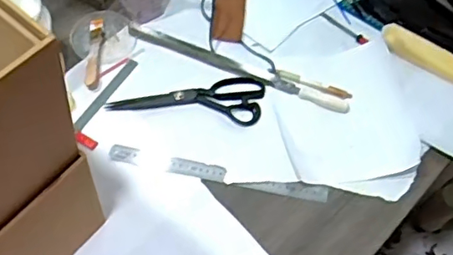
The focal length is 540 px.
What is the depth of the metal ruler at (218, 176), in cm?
79.3
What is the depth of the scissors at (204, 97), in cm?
84.3
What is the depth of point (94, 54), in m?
0.856
